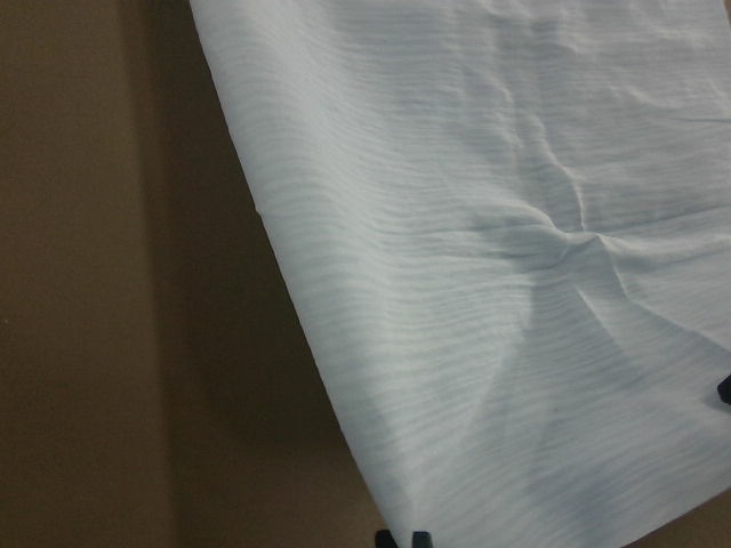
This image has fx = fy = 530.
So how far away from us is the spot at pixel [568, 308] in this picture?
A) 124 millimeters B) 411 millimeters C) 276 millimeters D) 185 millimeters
C

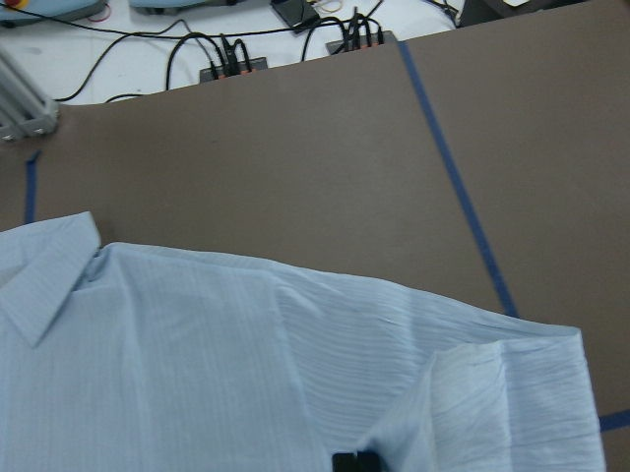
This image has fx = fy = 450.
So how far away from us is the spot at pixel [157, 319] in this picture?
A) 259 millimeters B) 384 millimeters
B

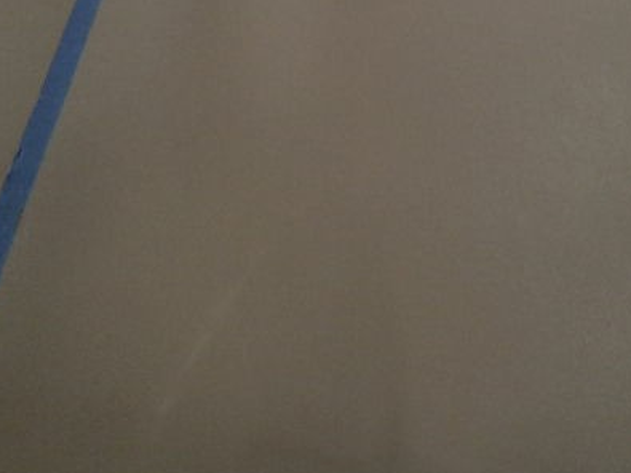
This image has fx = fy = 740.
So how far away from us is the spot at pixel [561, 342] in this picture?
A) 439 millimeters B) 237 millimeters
B

